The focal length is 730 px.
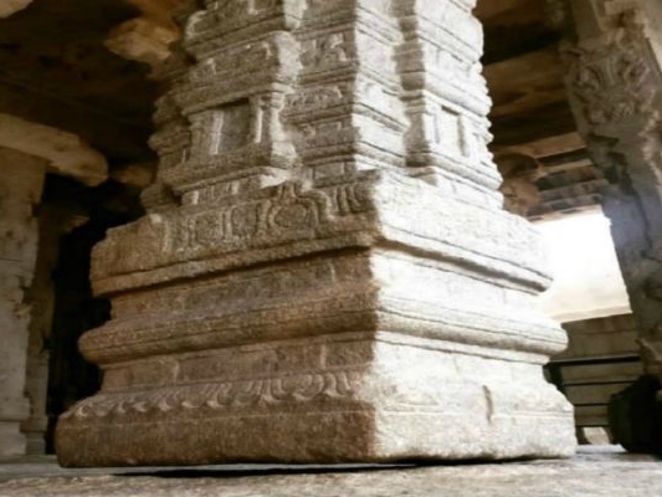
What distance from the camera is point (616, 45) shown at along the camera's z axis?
4142 millimetres

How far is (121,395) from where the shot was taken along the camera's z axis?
2.14 metres

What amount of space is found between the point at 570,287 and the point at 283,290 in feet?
38.2

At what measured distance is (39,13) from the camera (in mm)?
5072

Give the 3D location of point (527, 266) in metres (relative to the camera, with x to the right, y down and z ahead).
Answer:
(0.60, 0.06, 2.26)

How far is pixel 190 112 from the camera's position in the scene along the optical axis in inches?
100

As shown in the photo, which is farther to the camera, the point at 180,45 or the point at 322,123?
the point at 180,45

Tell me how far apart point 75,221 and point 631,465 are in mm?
7539

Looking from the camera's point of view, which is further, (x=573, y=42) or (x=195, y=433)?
(x=573, y=42)

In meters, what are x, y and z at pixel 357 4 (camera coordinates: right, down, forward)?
(0.08, -0.79, 2.36)

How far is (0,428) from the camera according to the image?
567 cm

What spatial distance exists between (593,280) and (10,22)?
34.1 ft

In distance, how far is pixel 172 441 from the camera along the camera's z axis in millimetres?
1896

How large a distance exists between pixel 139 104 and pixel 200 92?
428 centimetres

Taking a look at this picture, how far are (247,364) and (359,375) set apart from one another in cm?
39

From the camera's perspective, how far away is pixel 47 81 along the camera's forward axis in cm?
599

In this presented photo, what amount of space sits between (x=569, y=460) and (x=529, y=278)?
61 centimetres

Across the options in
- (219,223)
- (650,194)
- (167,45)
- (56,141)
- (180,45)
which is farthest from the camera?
(56,141)

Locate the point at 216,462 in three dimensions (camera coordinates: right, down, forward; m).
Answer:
(-0.29, 0.54, 1.82)

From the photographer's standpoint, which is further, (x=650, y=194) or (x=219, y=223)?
(x=650, y=194)

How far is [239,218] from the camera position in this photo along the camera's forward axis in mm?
2085

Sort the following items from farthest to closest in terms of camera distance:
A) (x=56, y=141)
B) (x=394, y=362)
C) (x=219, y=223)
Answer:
(x=56, y=141)
(x=219, y=223)
(x=394, y=362)

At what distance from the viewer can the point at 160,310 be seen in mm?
2214
